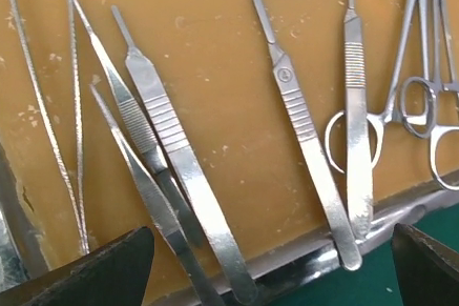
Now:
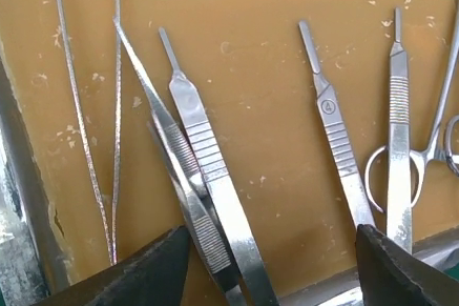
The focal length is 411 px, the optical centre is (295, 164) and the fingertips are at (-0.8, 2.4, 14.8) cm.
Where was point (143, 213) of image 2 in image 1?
[109, 186]
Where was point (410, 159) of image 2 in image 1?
[368, 122]
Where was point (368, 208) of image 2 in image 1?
[328, 172]
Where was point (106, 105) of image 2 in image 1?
[65, 84]
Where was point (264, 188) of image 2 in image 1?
[226, 157]
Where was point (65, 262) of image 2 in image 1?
[37, 236]
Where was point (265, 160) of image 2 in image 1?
[226, 129]
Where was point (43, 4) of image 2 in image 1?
out of view
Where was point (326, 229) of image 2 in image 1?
[289, 193]
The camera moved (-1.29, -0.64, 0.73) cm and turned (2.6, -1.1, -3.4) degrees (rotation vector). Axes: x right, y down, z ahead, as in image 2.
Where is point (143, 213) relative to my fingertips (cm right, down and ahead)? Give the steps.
In image 1: (109, 186)
Lens distortion: small
Without the rotation = (109, 186) rotated by (-2.6, 1.1, 3.4) degrees = (116, 194)
Parallax in x = 116 - 143 = -27 px
Pixels from centre = 116 - 295 = -179 px
Depth = (focal length * move right - pixels from centre * move ahead) / parallax = (411 * (-1.29) - (-179) * 0.73) / (-27) = (-530.19 - (-130.67)) / (-27) = -399.52 / (-27) = 14.8 cm
Right of the camera = (x - centre x) * depth / focal length = (143 - 295) * 14.8 / 411 = -5.5 cm
Down from the camera = (y - centre y) * depth / focal length = (213 - 164) * 14.8 / 411 = 1.8 cm
Offset = (right, down, depth) - fingertips = (-5.5, 1.8, 14.8) - (-0.8, 2.4, 14.8) = (-4.7, -0.6, 0.0) cm
Between the fingers? maybe
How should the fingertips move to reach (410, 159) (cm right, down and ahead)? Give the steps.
In image 1: (368, 122)
Lens distortion: small
Without the rotation = (368, 122) rotated by (-2.6, 1.1, 3.4) degrees = (378, 145)
Parallax in x = 378 - 410 = -32 px
Pixels from centre = 378 - 295 = 83 px
Depth = (focal length * move right - pixels from centre * move ahead) / parallax = (411 * (-1.29) - 83 * 0.73) / (-32) = (-530.19 - 60.59) / (-32) = -590.78 / (-32) = 18.5 cm
Right of the camera = (x - centre x) * depth / focal length = (410 - 295) * 18.5 / 411 = 5.2 cm
Down from the camera = (y - centre y) * depth / focal length = (159 - 164) * 18.5 / 411 = -0.2 cm
Offset = (right, down, depth) - fingertips = (5.2, -0.2, 18.5) - (-0.8, 2.4, 14.8) = (6.0, -2.6, 3.7) cm
Between the fingers? no
